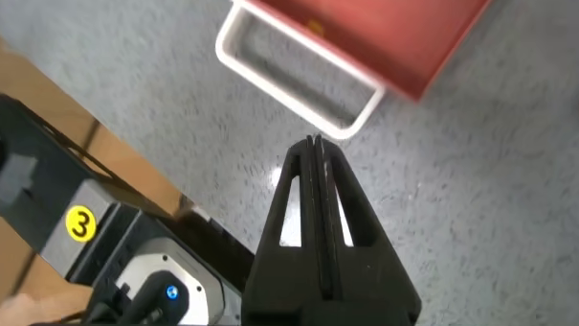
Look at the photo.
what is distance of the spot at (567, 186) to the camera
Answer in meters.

0.244 m

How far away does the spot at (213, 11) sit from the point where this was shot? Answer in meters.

0.314 m

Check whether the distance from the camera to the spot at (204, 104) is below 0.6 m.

Yep

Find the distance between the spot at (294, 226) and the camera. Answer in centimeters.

31.2 cm

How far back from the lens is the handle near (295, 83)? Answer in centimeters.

29.8 cm

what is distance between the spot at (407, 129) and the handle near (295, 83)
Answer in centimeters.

11.2 cm

